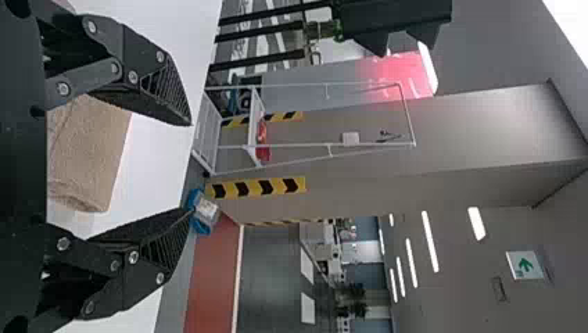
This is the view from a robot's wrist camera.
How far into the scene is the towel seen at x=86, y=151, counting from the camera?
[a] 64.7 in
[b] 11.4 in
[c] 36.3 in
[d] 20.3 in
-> b
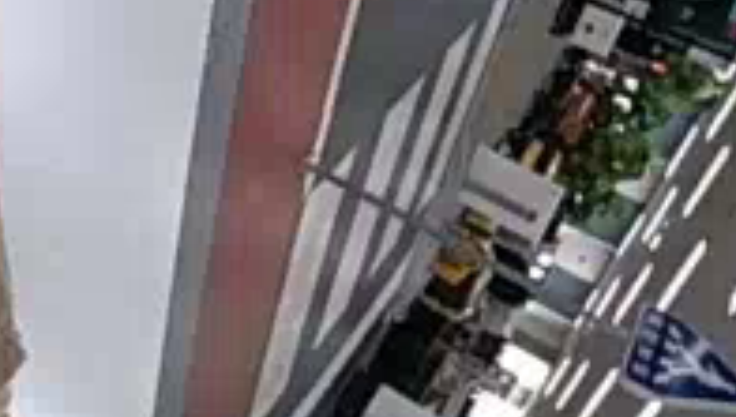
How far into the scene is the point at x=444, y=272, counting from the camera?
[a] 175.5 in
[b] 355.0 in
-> b
